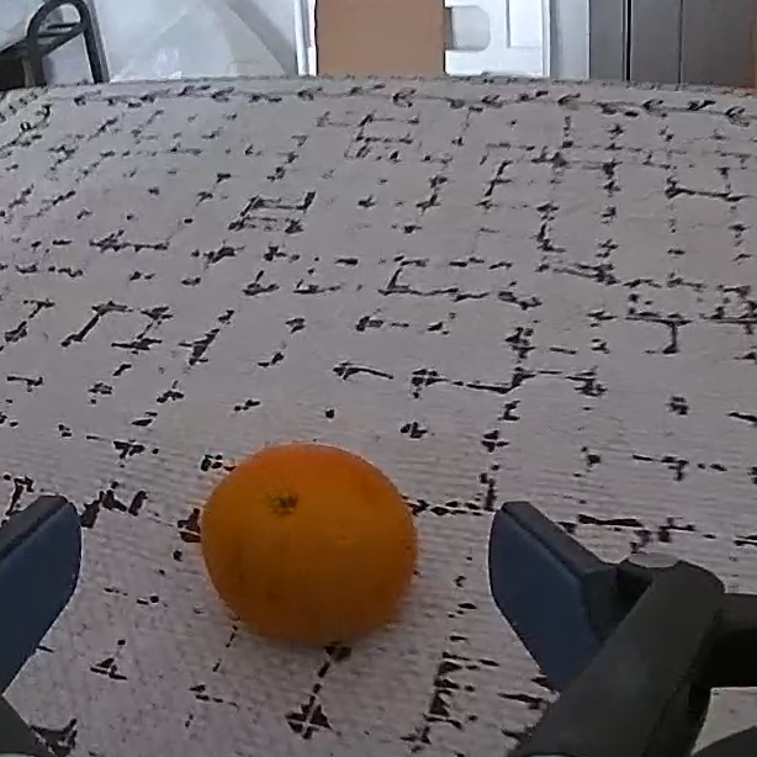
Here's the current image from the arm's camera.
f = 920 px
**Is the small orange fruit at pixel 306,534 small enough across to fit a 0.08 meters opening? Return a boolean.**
true

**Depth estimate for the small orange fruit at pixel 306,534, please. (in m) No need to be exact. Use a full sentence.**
In this image, the depth of the small orange fruit at pixel 306,534 is roughly 0.17 meters.

